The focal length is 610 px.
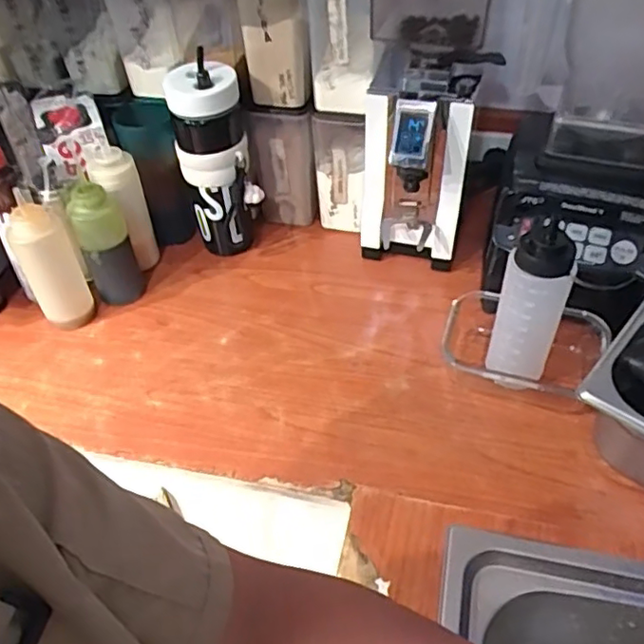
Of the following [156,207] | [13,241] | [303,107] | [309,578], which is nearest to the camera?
[309,578]

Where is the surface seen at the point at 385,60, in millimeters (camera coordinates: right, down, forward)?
(73, -301, 697)

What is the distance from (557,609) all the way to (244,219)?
57.7 centimetres

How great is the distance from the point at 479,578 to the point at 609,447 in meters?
0.193

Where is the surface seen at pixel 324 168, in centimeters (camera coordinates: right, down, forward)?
(0.3, -20.5, 80.8)

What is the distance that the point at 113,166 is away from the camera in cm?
73.9

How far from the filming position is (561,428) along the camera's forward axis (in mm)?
622

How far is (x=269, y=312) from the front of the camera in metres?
0.762

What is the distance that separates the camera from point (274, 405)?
2.167ft

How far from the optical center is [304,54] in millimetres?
743

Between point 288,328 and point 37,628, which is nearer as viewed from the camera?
point 37,628

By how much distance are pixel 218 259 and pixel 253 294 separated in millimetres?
91

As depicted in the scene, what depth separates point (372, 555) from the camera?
542mm

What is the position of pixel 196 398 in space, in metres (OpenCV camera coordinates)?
(-0.140, 0.085, 0.675)

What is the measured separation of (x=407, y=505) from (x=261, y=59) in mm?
543

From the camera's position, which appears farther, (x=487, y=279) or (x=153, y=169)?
(x=153, y=169)

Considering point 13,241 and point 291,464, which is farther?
point 13,241

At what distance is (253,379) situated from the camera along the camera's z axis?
692 mm

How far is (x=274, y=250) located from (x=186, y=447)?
33.5 cm

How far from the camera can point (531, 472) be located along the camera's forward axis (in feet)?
1.943

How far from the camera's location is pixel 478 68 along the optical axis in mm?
712

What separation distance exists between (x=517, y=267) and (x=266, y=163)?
1.371 feet

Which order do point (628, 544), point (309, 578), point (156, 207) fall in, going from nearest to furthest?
1. point (309, 578)
2. point (628, 544)
3. point (156, 207)
